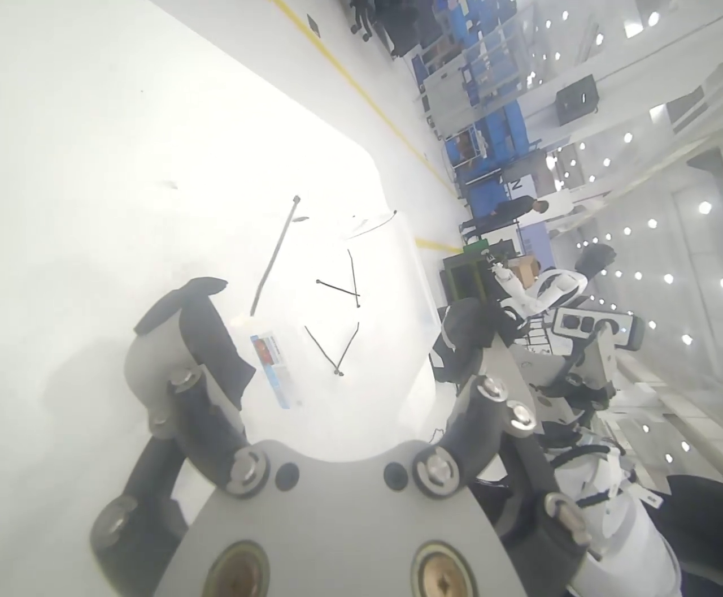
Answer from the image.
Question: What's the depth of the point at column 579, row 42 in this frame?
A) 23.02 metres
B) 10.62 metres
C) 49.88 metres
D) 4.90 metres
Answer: D

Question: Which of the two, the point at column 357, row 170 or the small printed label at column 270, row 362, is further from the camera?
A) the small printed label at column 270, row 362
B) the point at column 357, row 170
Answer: B

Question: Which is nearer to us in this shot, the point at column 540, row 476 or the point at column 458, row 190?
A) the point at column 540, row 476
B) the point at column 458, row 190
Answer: A

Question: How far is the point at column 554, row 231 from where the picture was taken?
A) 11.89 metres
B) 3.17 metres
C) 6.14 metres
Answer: C

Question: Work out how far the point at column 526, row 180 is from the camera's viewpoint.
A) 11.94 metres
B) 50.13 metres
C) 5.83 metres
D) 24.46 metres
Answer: C

